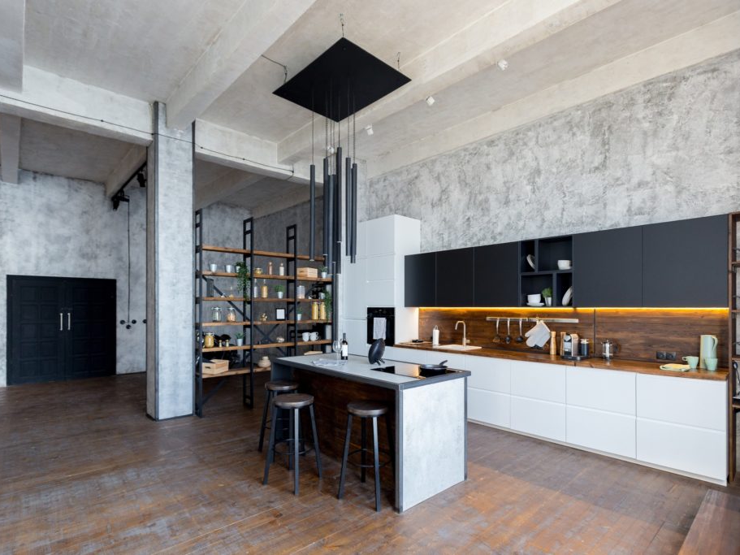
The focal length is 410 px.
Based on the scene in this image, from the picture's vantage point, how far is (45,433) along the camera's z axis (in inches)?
186

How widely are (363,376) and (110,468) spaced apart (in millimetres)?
2530

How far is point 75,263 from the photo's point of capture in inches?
332

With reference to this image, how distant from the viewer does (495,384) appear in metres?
4.88

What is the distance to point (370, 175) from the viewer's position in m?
7.41

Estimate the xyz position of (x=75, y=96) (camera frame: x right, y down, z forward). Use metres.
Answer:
(-3.48, -2.15, 4.83)

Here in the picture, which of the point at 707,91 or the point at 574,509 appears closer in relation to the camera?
the point at 574,509

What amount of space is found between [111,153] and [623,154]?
7822mm

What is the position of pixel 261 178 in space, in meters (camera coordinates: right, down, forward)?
(-2.18, -2.00, 8.30)

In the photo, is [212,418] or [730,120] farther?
[212,418]

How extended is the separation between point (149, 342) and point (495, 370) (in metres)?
4.43

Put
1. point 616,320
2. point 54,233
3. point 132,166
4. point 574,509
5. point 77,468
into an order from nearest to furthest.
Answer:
point 574,509
point 77,468
point 616,320
point 132,166
point 54,233

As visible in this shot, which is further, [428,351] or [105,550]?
[428,351]

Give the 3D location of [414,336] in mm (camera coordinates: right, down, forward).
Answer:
(702, 923, 6553)

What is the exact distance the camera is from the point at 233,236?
10.9 meters

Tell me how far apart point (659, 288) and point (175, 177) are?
571 centimetres

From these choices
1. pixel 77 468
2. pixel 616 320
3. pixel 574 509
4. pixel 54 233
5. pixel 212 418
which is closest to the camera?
pixel 574 509

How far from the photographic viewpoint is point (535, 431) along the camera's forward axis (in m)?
4.51

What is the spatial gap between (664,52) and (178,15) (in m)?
4.66

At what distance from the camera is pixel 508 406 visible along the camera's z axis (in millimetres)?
4744

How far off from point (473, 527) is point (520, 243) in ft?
10.6

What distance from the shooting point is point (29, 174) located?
26.1 ft

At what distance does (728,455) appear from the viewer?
134 inches
